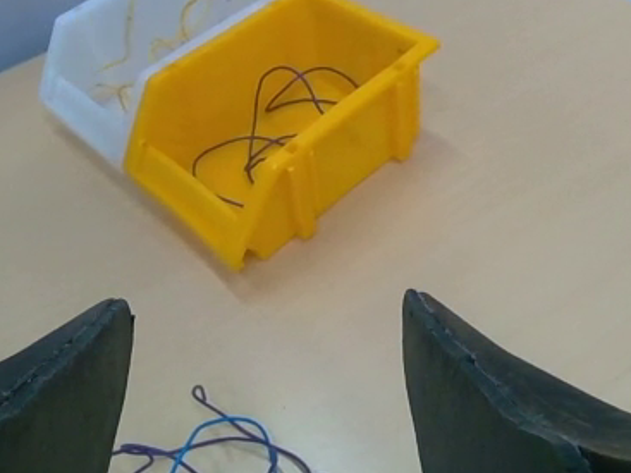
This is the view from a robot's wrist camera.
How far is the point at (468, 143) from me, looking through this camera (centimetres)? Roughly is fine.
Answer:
Roughly 46 centimetres
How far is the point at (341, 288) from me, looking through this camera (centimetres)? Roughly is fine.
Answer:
Roughly 39 centimetres
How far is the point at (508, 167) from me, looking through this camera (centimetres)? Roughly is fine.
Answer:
Roughly 44 centimetres
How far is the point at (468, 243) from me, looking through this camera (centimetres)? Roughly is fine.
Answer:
Roughly 40 centimetres
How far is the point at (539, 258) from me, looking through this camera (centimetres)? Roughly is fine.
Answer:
Roughly 39 centimetres
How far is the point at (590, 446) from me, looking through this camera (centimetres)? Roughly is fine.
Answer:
Roughly 7 centimetres
